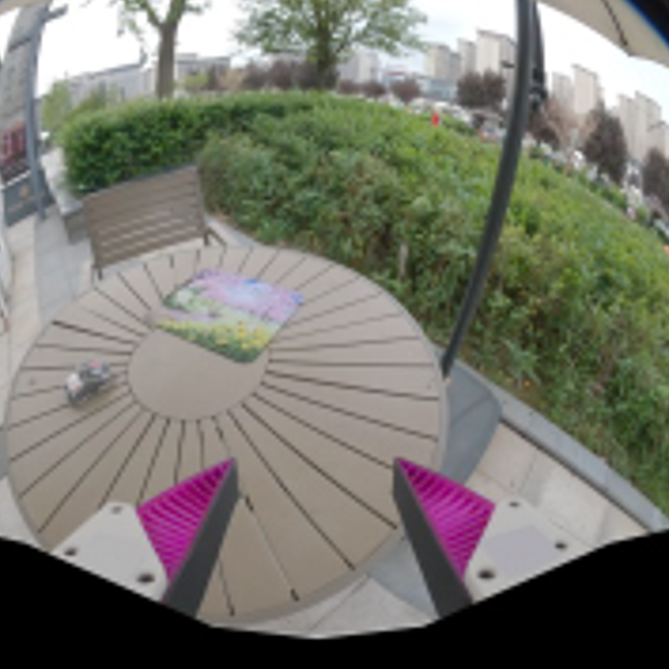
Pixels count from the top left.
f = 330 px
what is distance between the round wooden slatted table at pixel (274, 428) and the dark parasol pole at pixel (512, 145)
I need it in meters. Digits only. 0.88
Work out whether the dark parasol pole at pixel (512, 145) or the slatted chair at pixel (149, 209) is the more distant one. slatted chair
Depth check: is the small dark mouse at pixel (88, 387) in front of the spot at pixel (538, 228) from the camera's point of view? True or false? True
